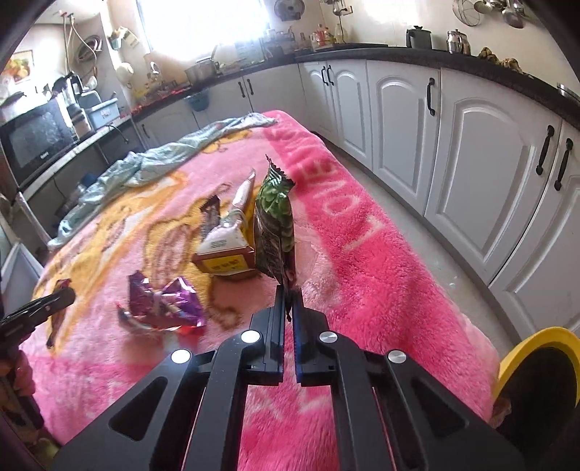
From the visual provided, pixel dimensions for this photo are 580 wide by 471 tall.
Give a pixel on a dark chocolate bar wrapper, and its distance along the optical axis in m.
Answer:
[212, 214], 0.242 m

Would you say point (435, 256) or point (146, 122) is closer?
point (435, 256)

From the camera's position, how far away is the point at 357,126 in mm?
1023

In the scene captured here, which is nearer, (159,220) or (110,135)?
(159,220)

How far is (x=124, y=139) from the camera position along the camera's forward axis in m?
1.171

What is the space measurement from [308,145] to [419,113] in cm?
54.7

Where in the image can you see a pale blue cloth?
(156,167)

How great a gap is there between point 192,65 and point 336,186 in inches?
63.90

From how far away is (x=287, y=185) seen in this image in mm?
97

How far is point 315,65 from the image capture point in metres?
1.066

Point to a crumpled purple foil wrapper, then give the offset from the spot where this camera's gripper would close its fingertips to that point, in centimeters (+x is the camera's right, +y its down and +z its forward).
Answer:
(163,304), offset (-11.0, 2.1, 3.7)

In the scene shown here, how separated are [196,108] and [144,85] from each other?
779mm

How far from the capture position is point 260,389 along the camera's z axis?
125mm

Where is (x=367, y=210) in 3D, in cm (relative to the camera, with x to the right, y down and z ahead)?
(8.2, -2.9, 22.0)

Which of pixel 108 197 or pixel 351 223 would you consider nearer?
pixel 351 223

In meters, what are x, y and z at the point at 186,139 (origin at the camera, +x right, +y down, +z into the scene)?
(-0.276, -0.270, 0.518)

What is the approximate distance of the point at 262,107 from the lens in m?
1.424

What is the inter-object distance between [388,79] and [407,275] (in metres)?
0.835

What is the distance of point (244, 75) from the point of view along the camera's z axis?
1.235 metres

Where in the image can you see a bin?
(537, 344)

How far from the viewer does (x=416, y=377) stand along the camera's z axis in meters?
0.055
